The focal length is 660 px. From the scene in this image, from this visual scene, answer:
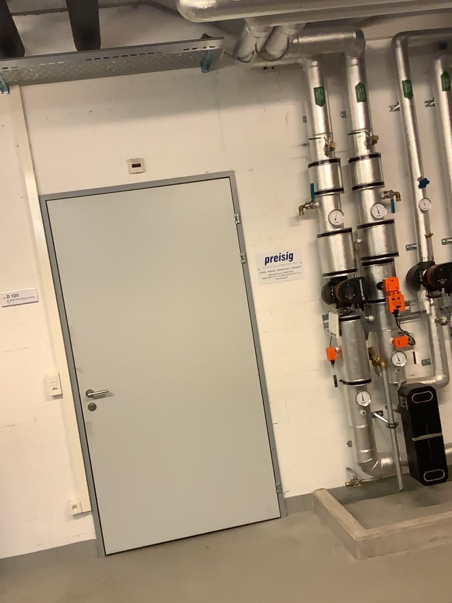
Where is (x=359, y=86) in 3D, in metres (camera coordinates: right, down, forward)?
(0.86, -1.38, 4.25)

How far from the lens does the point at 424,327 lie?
433cm

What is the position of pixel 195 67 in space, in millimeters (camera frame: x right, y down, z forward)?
(-178, -1355, 3834)

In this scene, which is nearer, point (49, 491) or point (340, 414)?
point (49, 491)

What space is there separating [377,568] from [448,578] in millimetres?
359

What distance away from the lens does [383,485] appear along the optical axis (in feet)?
14.1

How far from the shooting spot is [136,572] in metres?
3.73

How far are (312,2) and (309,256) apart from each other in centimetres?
174

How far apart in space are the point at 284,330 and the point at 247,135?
1.26 metres

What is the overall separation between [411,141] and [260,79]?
42.0 inches

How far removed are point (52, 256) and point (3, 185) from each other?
0.51m

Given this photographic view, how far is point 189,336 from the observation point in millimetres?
4121

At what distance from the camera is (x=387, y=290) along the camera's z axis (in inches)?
159

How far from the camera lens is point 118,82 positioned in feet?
13.2

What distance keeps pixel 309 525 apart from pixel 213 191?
2.15 m

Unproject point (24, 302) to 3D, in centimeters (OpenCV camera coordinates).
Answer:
(-121, 1, 396)

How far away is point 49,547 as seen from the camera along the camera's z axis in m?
4.06

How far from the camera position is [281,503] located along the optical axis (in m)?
4.25

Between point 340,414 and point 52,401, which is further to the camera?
point 340,414

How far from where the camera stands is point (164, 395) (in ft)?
13.5

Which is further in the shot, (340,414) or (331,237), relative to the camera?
(340,414)
